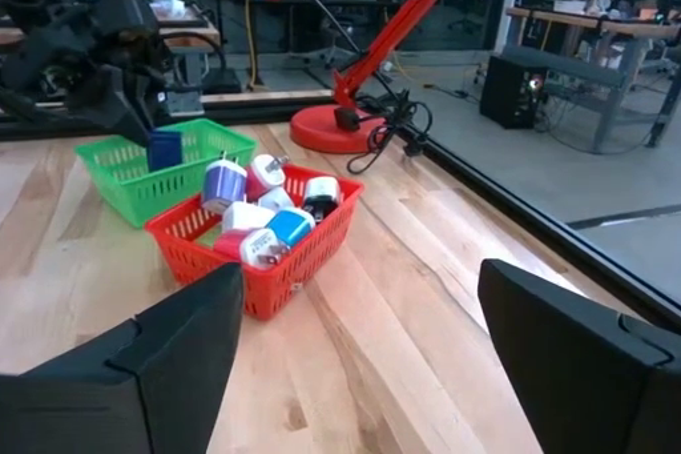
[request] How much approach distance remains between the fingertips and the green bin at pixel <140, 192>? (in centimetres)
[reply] roughly 27.2 centimetres
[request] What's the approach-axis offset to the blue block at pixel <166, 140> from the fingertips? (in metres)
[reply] roughly 0.343 metres
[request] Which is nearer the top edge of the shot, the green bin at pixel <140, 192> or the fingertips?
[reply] the green bin at pixel <140, 192>
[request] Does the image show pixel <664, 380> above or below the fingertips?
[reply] below
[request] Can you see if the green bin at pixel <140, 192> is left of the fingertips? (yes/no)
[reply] yes
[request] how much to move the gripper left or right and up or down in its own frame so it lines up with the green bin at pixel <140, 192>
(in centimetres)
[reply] left 18.4 centimetres; down 6.2 centimetres
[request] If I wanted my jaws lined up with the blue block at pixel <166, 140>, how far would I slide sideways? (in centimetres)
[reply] left 18.1 centimetres
